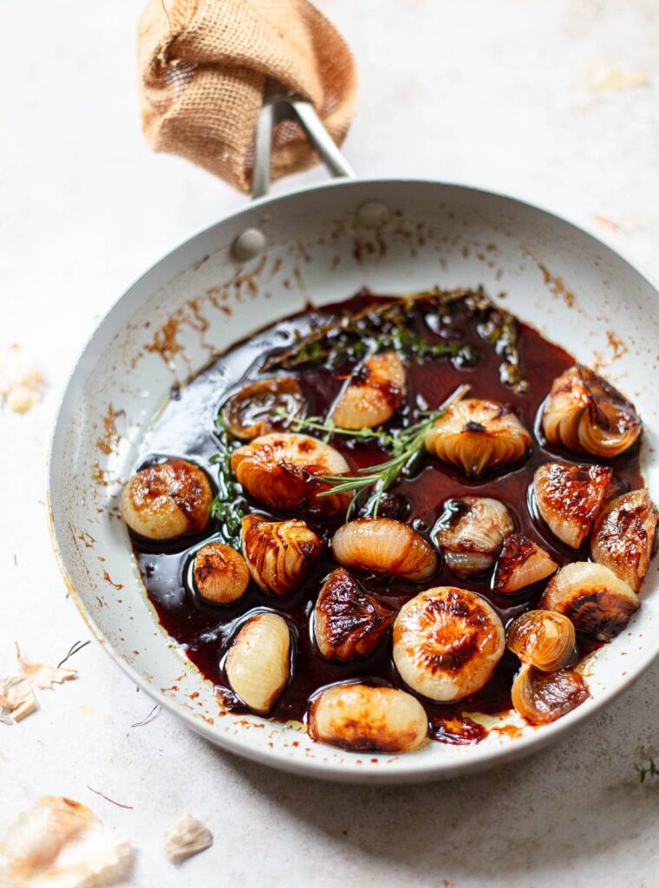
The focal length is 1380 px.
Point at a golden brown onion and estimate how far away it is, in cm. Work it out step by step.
Location: (368, 718)
Edge pixels: (309, 712), (427, 726)
Size in the image = √((427 - 309)² + (726 - 712)²) = 119 px
Actual size ≈ 4.5 cm
Depth = focal length · actual size / size in the image = 1380 · 4.5 / 119 = 52.2 cm
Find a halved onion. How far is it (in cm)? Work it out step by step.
Location: (290, 473)
Edge pixels: (231, 454), (349, 494)
Size in the image = √((349 - 231)² + (494 - 454)²) = 125 px
Actual size ≈ 5.2 cm
Depth = focal length · actual size / size in the image = 1380 · 5.2 / 125 = 57.4 cm
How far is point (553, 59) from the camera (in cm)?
72.6
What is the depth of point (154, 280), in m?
0.627
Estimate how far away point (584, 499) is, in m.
0.565
